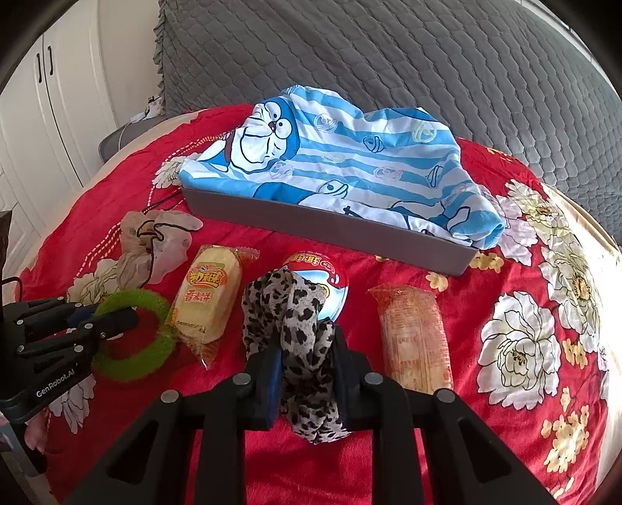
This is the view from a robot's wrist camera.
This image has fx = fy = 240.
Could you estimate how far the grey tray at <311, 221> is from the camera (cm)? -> ~20.2 centimeters.
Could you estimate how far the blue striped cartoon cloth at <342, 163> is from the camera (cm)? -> ~29.4 centimeters.
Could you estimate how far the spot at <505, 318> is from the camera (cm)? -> ~14.4 centimeters.
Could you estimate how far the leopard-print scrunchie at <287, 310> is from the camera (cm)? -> ~10.3 centimeters.
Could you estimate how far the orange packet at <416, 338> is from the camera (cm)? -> ~13.1 centimeters.
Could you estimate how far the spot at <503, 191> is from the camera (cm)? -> ~25.6 centimeters.
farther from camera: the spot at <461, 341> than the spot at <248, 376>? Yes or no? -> Yes.
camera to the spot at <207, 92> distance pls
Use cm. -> ~51.7 centimeters.
